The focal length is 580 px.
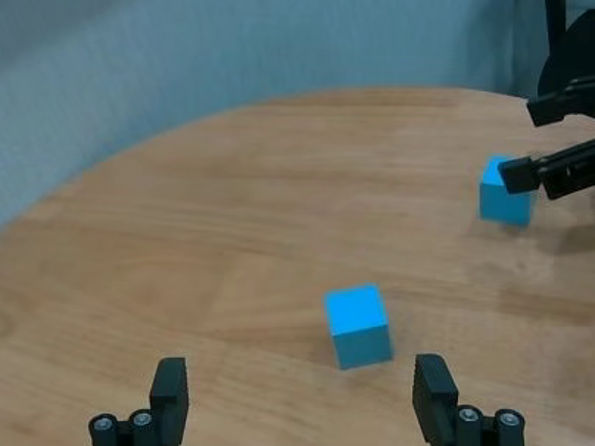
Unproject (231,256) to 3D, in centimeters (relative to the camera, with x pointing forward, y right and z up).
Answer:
(41.1, -4.7, -2.4)

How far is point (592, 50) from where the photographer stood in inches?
45.20

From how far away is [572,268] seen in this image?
34.3 centimetres

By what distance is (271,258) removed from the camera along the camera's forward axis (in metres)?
0.401

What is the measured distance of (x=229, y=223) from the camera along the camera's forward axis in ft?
1.448

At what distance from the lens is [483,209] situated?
1.258ft

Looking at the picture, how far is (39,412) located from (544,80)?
3.473 feet

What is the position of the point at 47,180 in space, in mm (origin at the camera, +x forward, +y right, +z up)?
(530, -235, 40)

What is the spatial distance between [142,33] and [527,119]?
0.369 m

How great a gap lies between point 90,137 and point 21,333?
228 mm

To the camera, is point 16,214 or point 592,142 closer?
point 592,142

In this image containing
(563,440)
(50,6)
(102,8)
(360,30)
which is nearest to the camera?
(563,440)

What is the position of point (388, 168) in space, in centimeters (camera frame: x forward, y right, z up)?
(45.1, 6.9, 4.2)

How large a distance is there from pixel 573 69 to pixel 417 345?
3.193 ft

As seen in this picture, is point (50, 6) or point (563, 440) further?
point (50, 6)

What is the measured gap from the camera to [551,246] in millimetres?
359

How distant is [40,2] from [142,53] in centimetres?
11.6

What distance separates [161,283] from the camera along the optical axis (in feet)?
1.329

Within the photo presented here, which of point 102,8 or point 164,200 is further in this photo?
point 102,8

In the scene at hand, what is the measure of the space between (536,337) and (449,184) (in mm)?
141

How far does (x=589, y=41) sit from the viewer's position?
3.855ft

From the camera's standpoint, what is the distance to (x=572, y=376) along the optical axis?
292mm

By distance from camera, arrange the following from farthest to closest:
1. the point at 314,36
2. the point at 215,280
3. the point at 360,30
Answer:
the point at 360,30 → the point at 314,36 → the point at 215,280
